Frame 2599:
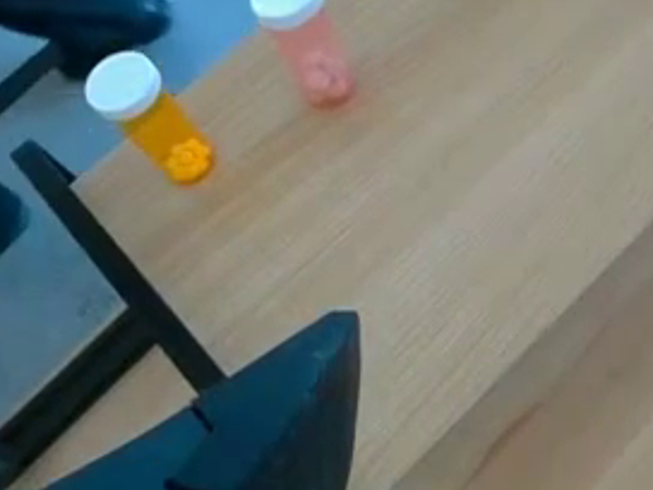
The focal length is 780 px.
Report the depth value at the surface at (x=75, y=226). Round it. 12 inches
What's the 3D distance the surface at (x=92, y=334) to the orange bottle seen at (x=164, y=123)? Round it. 8 inches
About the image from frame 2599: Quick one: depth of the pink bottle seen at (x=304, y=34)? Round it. 12 inches
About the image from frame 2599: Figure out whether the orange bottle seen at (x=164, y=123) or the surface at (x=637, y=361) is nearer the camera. the orange bottle seen at (x=164, y=123)
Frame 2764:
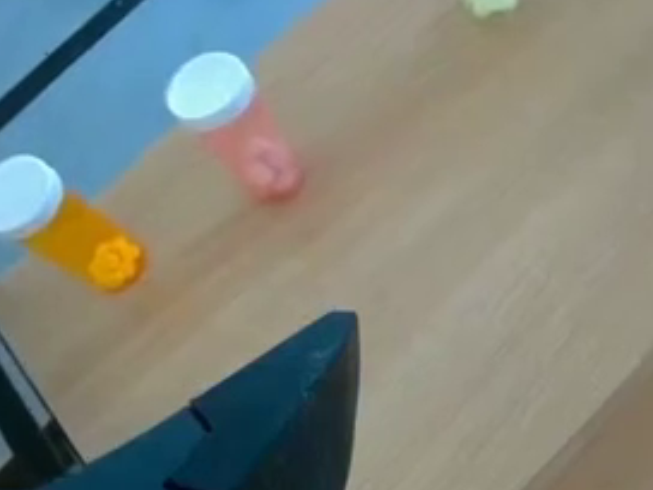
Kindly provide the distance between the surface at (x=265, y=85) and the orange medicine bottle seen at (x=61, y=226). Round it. 4 inches
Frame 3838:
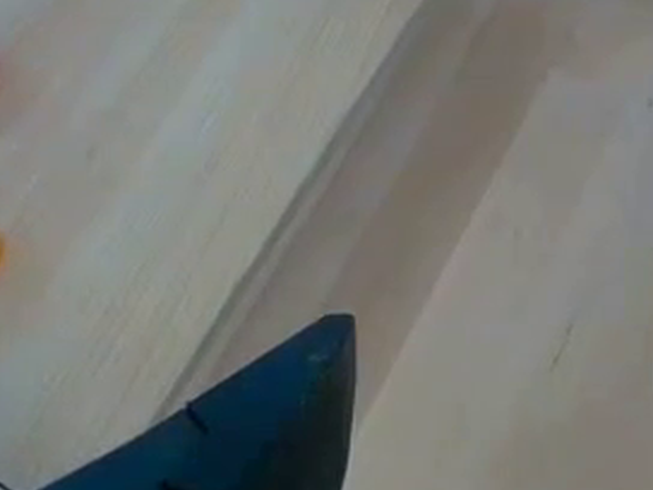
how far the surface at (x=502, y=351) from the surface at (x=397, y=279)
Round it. 3 inches
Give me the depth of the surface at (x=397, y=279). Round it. 17 inches
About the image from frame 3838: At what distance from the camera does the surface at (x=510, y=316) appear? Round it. 16 inches
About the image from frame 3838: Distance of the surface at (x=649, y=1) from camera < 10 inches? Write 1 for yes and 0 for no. 0
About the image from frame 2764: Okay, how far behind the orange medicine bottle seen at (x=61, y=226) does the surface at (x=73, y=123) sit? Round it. 55 inches
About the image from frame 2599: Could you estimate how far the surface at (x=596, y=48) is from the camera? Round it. 12 inches
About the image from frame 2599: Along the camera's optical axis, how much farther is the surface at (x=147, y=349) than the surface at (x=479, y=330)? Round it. 8 inches
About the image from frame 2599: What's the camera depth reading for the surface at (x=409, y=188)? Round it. 12 inches
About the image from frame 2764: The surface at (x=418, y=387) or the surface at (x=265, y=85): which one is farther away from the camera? the surface at (x=265, y=85)
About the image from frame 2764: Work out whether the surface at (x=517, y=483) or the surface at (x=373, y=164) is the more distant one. the surface at (x=373, y=164)
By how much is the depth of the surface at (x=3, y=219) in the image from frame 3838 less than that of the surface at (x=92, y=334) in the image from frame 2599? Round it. 7 inches
